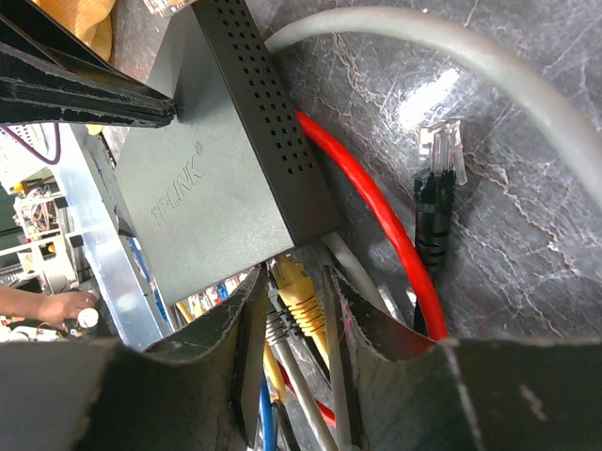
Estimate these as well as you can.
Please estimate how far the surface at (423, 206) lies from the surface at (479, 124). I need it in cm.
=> 2.7cm
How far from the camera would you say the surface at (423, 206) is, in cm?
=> 11.0cm
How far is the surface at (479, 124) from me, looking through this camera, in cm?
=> 9.8cm
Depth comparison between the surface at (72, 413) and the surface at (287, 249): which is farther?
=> The surface at (287, 249)
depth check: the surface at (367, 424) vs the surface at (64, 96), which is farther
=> The surface at (64, 96)
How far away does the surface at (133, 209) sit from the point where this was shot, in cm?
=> 23.5cm
